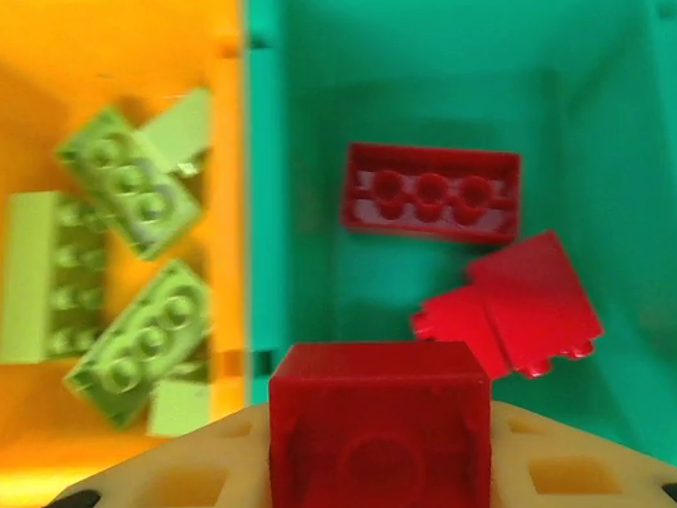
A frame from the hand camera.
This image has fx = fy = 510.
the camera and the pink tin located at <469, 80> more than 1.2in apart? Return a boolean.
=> pink tin not visible
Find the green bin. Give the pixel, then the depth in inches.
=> <453, 1>, 6.4in
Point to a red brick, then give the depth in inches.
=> <379, 444>, 2.9in
